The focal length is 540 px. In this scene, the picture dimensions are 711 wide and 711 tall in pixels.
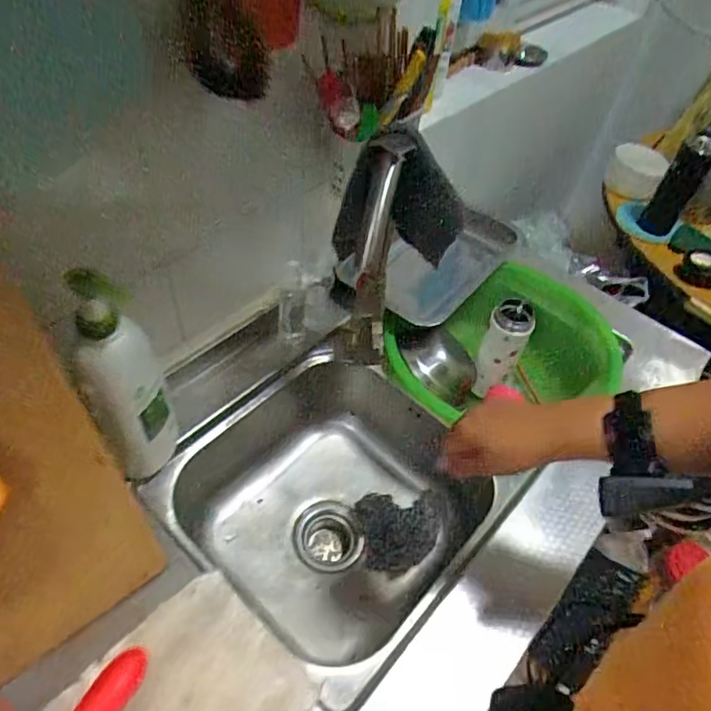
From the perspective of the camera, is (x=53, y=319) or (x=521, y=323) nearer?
(x=53, y=319)

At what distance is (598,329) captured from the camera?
87.3 centimetres

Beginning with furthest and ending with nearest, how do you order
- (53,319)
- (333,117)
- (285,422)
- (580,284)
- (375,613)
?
(580,284), (285,422), (375,613), (333,117), (53,319)

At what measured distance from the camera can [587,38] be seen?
0.998 m

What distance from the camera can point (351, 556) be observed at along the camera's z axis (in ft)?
2.677

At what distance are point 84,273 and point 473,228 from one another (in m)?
0.599

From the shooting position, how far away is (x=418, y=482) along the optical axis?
34.19 inches

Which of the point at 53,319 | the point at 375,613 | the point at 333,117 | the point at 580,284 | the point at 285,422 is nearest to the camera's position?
the point at 53,319

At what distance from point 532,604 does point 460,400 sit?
1.015ft

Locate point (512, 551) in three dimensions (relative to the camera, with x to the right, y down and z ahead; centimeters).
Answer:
(18.4, 23.0, 64.4)

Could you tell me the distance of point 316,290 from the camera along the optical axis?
80.2 centimetres

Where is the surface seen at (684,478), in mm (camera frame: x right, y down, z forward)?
(265, 99, 441)

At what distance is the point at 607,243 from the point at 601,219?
0.192 feet

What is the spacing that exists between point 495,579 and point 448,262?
1.636 feet

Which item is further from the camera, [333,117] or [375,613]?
[375,613]

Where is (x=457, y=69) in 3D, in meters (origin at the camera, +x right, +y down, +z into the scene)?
(0.164, -0.459, 0.873)

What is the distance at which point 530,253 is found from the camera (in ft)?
3.180

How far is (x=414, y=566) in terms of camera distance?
78.5cm

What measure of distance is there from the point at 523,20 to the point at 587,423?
74.0 cm

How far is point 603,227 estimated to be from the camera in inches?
40.38

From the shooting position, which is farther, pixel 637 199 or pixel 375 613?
pixel 637 199

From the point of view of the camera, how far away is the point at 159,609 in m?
0.557

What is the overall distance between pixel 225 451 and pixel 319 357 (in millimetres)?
232
